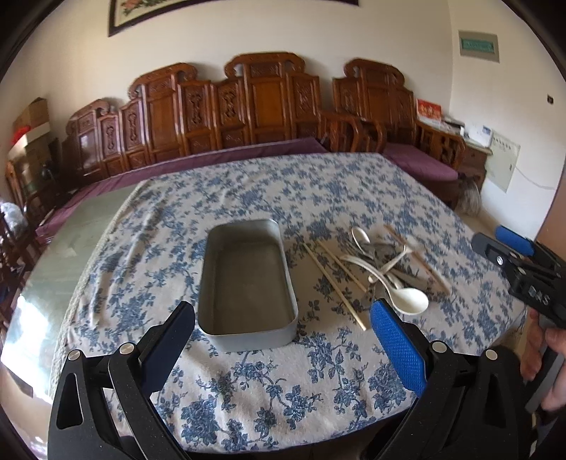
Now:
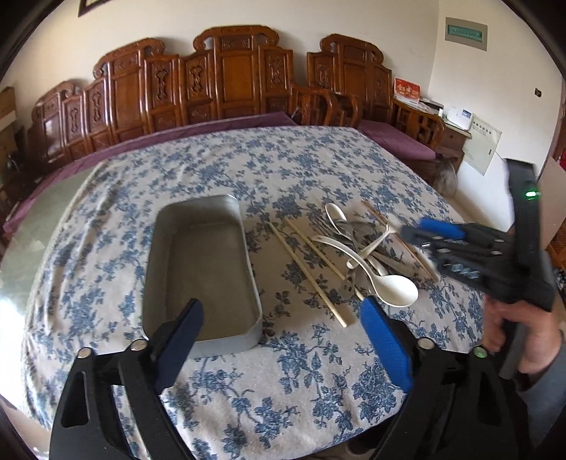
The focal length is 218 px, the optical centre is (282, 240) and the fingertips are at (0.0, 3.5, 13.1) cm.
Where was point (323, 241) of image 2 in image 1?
[349, 260]
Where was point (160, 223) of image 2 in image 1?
[210, 241]
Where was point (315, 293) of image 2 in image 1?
[341, 302]
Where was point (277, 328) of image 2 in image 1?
[308, 330]
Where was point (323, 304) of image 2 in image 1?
[347, 311]
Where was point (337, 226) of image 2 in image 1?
[361, 247]
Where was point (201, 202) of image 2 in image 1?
[245, 225]
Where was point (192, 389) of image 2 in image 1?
[233, 377]
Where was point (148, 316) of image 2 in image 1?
[203, 317]
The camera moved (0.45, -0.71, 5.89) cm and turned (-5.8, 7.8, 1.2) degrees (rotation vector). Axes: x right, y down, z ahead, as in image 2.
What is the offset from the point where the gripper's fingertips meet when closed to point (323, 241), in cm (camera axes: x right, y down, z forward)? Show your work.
Same point in image 1: (349, 260)
Lens distortion: small
Without the rotation = (349, 260) rotated by (5.8, -7.8, -1.2) degrees = (318, 237)
Disparity in x = 318 - 323 = -5 px, too small to triangulate
Estimated depth ≈ 30.9 cm
Right of the camera = (x - centre x) × depth / focal length = (323 - 282) × 30.9 / 218 = 5.8 cm
Down from the camera = (y - centre y) × depth / focal length = (241 - 240) × 30.9 / 218 = 0.1 cm
From the fingertips = (right, down, depth) - fingertips = (5.8, 0.1, 30.9) - (0.0, 3.5, 13.1) = (5.8, -3.4, 17.8) cm
Is that point where the fingertips would close? no
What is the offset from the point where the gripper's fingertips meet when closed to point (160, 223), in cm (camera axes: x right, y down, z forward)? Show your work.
Same point in image 1: (210, 241)
Lens distortion: too large to triangulate
Estimated depth ≈ 27.7 cm
Right of the camera ≈ -17.5 cm
Down from the camera ≈ -2.6 cm
From the fingertips = (right, down, depth) - fingertips = (-17.5, -2.6, 27.7) - (0.0, 3.5, 13.1) = (-17.5, -6.1, 14.6) cm
Is that point where the fingertips would close? no
